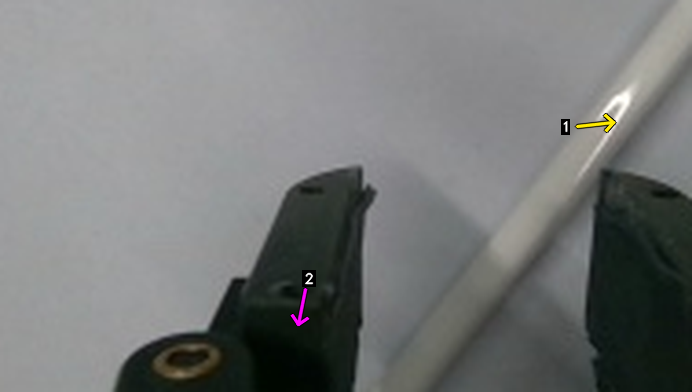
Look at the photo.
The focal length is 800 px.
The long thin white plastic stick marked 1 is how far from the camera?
Roughly 12.0 centimetres.
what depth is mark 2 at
I'd say 7.0 centimetres.
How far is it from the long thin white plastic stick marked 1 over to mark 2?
Approximately 7.1 centimetres.
